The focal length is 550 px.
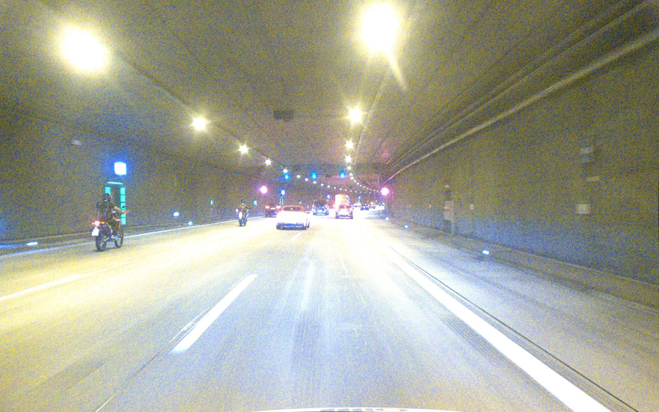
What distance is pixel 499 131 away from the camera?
1852 cm

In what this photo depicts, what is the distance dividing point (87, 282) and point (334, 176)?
217ft

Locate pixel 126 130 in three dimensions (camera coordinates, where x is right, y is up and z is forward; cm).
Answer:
(-974, 323, 2589)

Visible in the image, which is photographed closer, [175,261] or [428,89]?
[175,261]

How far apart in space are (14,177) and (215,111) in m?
7.28

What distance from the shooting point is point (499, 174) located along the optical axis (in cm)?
1851

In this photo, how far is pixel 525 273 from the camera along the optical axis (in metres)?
12.9

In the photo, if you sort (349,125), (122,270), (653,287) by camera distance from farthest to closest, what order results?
1. (349,125)
2. (122,270)
3. (653,287)

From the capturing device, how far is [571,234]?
13128 mm

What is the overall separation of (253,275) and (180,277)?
151 centimetres

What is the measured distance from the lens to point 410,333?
6.66 m

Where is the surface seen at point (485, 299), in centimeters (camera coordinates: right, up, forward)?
(251, -154, 922)

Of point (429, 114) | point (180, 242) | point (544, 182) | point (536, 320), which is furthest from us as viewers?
point (429, 114)

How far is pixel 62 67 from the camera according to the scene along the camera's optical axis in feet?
47.3

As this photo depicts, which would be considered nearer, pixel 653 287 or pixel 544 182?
pixel 653 287

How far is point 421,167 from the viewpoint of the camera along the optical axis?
3522 cm

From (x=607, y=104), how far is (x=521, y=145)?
507 cm

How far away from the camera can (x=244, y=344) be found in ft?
20.0

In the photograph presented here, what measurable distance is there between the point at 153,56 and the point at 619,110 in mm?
10613

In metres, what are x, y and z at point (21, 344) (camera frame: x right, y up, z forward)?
(-3.40, -1.46, 6.01)

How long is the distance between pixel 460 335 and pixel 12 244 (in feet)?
54.5

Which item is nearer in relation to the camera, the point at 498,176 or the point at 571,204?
the point at 571,204

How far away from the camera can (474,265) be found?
14.6 metres
